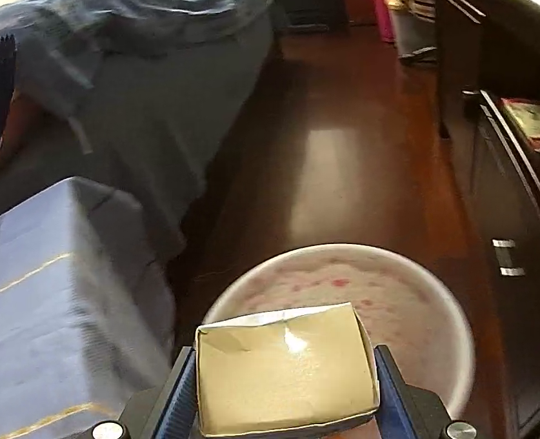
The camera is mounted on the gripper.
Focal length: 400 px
Query: Looking at this photo, what's the depth of the open cardboard box at pixel [284, 372]? Give it in centimeters.
Result: 10.1 cm
Query: Looking at this photo, what's the depth of point [42, 57]? Give it in centimeters.
Result: 43.1 cm
Query: Looking at this photo, what's the depth of point [204, 347]? Give it in centimeters.
Result: 10.9 cm
Query: Looking at this photo, what's the depth of point [513, 169]? Give it in centimeters.
Result: 54.6 cm
